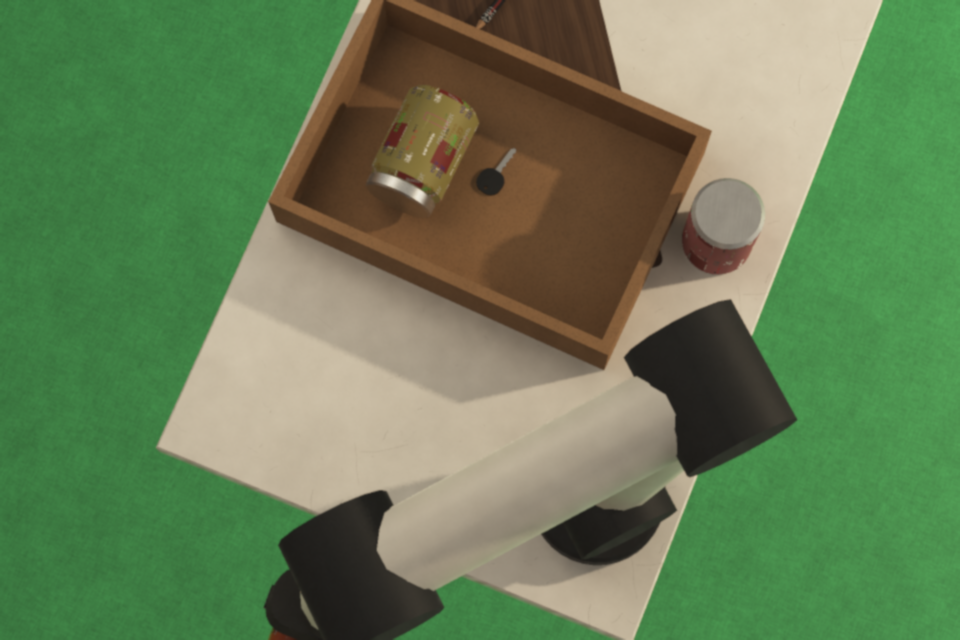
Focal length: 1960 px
1. Depth of the jar at (422, 150) from the viewer?
roughly 6.5 ft
2. Roughly how far is the spot at (111, 486) from the can at (723, 226) in the actual scene?
roughly 4.1 ft
3. Would you say the spot at (501, 519) or the spot at (421, 15) is farther from the camera?
the spot at (421, 15)
4. which is deeper the can at (723, 226) or the spot at (111, 486)
the spot at (111, 486)
5. How far away from the viewer does the key at (493, 177) sit?
roughly 6.8 ft
6. Estimate depth: the spot at (441, 237).
roughly 6.8 ft
7. Taking depth into account, what's the distance between the spot at (501, 519) and the jar at (422, 150)?
roughly 1.7 ft
